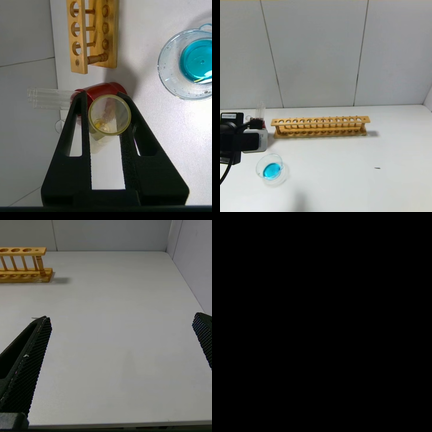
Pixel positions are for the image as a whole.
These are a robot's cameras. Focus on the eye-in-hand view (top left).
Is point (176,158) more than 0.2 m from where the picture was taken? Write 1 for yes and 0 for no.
1
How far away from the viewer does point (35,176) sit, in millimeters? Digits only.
590
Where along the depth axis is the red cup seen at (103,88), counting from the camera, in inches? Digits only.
13.8
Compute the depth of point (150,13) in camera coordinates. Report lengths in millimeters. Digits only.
300
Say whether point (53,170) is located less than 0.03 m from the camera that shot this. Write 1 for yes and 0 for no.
0
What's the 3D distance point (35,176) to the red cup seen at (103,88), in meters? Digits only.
0.417
